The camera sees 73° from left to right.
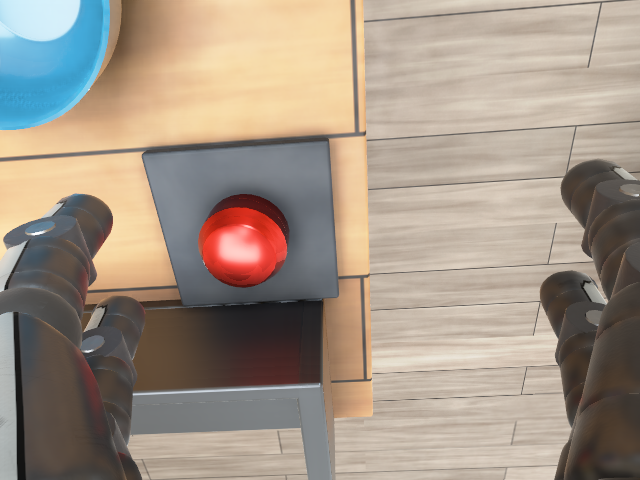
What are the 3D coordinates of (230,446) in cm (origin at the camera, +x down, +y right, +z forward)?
(77.0, -33.4, 160.6)

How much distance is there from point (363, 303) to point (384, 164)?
0.848 metres

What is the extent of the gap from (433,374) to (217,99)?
4.511ft

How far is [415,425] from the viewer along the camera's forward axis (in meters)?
1.540

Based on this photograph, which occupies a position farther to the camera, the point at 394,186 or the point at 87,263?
the point at 394,186

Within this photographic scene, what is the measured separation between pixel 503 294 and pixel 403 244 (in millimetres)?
351

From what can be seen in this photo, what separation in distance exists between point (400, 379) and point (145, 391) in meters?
1.330

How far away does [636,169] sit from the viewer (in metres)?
1.084

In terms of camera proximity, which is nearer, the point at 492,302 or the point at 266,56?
the point at 266,56

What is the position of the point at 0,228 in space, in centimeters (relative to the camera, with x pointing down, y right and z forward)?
(-0.7, -19.2, 25.9)

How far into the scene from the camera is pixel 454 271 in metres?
1.233

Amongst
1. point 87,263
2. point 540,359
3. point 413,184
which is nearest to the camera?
point 87,263

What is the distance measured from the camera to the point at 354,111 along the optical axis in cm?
22.4

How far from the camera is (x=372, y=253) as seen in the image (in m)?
1.208

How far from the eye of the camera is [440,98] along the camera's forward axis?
1.009m

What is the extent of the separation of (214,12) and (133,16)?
0.039 m

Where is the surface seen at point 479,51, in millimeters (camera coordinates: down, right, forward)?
(-420, 355, 960)

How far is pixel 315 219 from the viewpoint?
243mm

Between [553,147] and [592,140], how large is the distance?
3.61 inches

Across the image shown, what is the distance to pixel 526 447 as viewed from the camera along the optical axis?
5.213 ft

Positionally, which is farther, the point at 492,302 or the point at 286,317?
the point at 492,302

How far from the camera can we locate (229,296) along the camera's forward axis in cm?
26.9

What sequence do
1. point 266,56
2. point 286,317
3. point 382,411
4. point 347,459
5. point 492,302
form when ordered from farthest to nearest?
point 347,459, point 382,411, point 492,302, point 286,317, point 266,56
